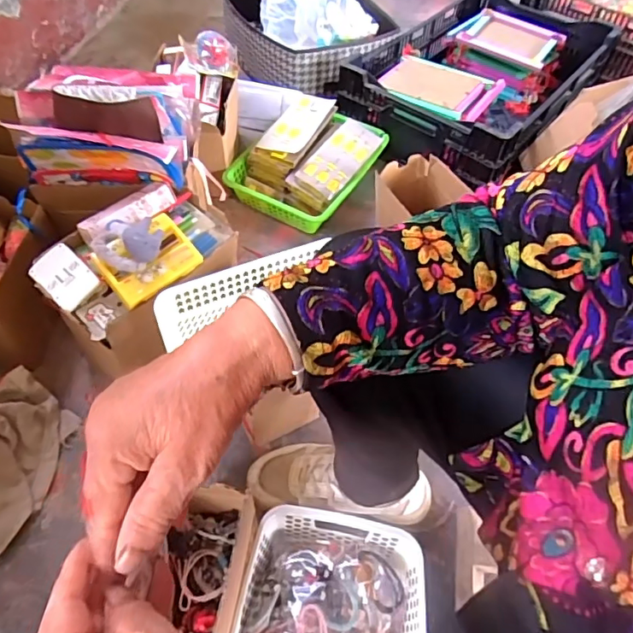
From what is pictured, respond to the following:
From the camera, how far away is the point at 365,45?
116.1 centimetres

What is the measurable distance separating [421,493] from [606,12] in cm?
126.9

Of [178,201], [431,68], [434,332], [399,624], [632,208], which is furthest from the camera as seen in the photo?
[431,68]

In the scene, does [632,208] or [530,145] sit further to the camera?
[530,145]

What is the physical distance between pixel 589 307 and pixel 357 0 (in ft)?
4.137

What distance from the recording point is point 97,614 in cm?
26.7

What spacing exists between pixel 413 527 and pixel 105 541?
0.567m

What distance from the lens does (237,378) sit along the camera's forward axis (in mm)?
265

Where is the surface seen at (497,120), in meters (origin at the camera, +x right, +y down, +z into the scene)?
(0.462, -0.501, 1.275)

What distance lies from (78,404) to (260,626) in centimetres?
42.7

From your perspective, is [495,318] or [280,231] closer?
[495,318]

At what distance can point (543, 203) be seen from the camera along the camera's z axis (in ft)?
0.956

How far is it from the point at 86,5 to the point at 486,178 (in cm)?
130.9

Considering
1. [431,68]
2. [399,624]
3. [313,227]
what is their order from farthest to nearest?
1. [431,68]
2. [313,227]
3. [399,624]

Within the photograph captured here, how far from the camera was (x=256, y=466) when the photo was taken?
0.747m

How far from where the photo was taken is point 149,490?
25.9 cm

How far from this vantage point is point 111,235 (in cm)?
66.9

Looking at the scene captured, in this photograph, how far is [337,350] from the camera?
0.955 ft

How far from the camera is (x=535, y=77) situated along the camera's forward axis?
4.058 feet

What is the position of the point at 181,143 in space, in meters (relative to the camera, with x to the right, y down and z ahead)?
(-0.207, -0.268, 0.767)

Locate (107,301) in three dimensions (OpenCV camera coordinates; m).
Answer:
(-0.274, -0.024, 0.684)

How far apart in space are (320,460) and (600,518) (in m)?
0.514

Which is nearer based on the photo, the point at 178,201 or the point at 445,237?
the point at 445,237
